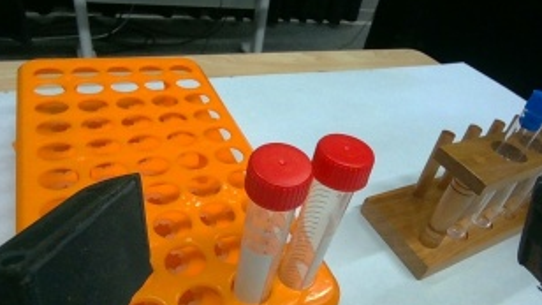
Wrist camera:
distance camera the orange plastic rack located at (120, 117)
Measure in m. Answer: 0.24 m
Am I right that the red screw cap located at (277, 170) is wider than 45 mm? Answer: nope
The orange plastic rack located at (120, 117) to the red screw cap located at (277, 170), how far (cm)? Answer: 16 cm
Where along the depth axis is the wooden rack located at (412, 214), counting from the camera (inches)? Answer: 11 in
